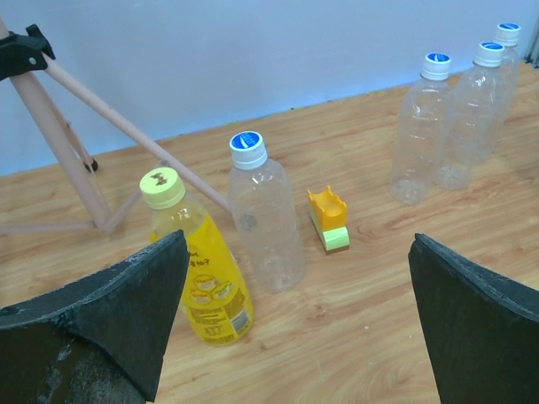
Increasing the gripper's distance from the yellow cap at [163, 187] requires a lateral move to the right.
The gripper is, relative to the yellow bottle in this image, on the right.
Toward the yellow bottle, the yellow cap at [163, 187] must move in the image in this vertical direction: down.
